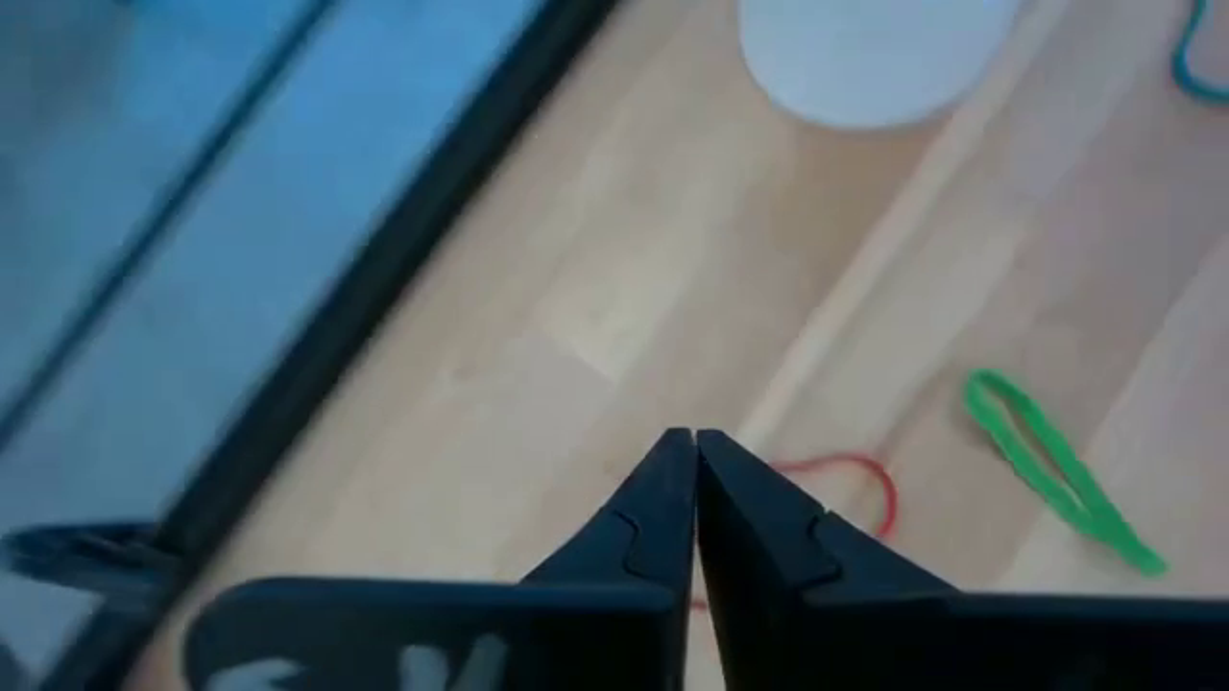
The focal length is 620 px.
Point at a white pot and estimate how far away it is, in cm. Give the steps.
Pixel: (874, 54)
Edge pixels: (746, 64), (986, 64)
Span in pixels = 986 - 746 = 240 px
Real span ≈ 9.0 cm
Depth = focal length * real span / span in pixels = 620 * 9.0 / 240 = 23.2 cm
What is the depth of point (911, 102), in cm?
23.4
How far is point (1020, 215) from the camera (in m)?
0.219
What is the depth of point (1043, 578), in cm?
19.3
